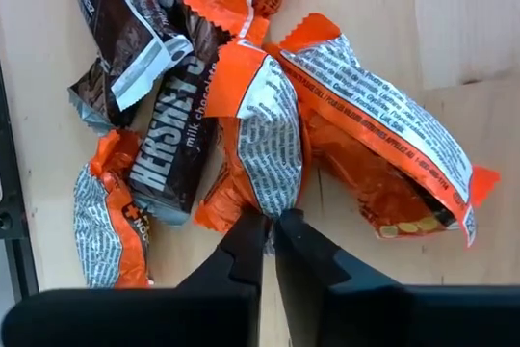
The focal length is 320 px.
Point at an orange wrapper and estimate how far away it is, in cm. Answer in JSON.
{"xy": [383, 145], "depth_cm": 8.0}
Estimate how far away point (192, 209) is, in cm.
12.7
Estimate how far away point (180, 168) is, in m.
0.115
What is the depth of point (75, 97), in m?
0.128
